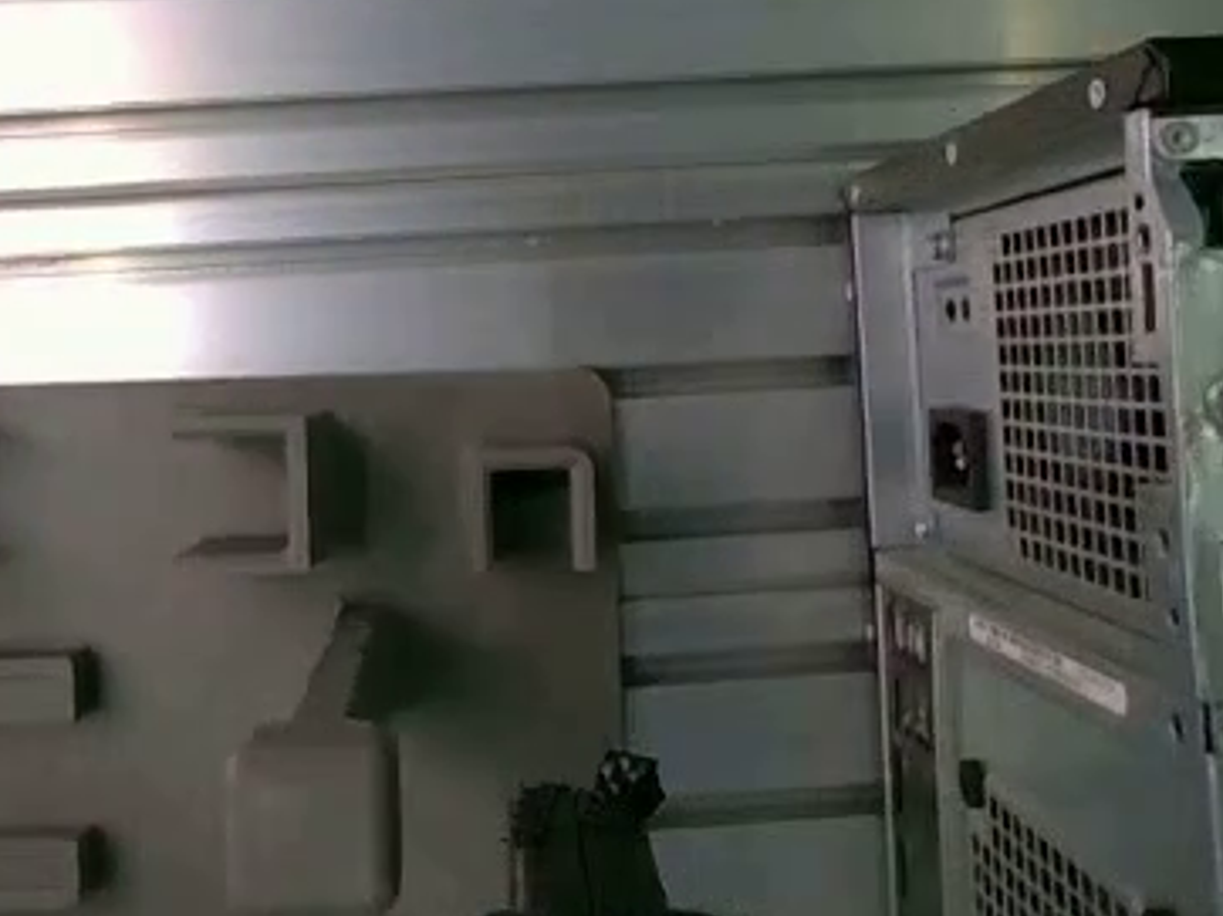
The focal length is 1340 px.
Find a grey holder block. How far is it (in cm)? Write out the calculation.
Position in the image: (532, 495)
Endpoints: (467, 508), (596, 508)
Size in the image = 596 - 467 = 129 px
True size ≈ 3.1 cm
Depth = focal length · true size / size in the image = 1340 · 3.1 / 129 = 32.2 cm
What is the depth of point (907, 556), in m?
0.35
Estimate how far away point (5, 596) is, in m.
0.36
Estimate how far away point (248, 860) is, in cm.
22.2
